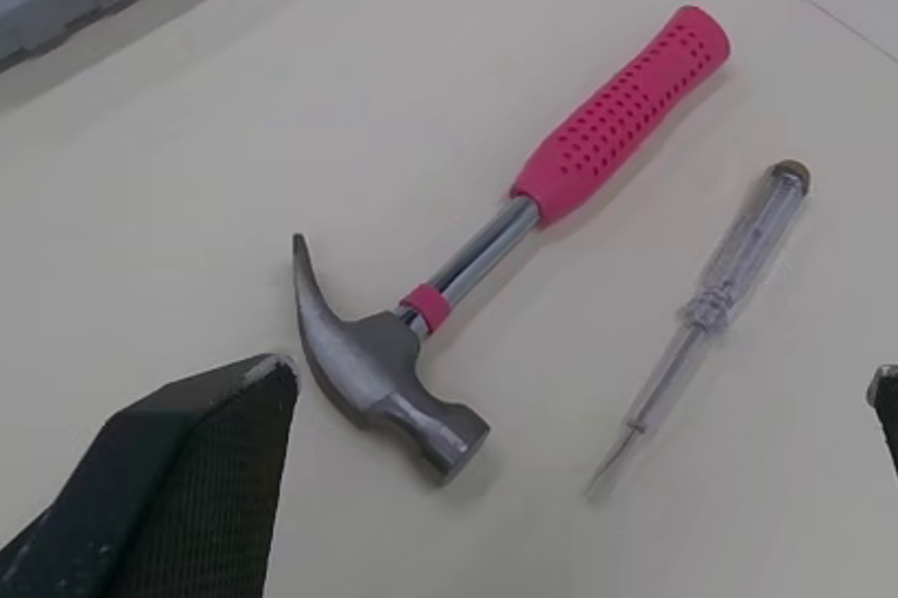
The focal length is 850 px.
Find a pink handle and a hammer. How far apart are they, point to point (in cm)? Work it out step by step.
Pink handle: pixel (591, 147), depth ≈ 25.2 cm
Hammer: pixel (361, 359), depth ≈ 21.1 cm
Difference in the image plane ≈ 8.6 cm
Depth difference = 25.2 − 21.1 = 4.1 cm
Distance = √(difference in the image plane² + depth difference²) = √(8.6² + 4.1²) = 9.5 cm
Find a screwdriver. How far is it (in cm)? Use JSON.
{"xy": [754, 238], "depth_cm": 25.8}
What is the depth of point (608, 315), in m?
0.243
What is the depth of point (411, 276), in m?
0.236
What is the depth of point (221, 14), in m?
0.264
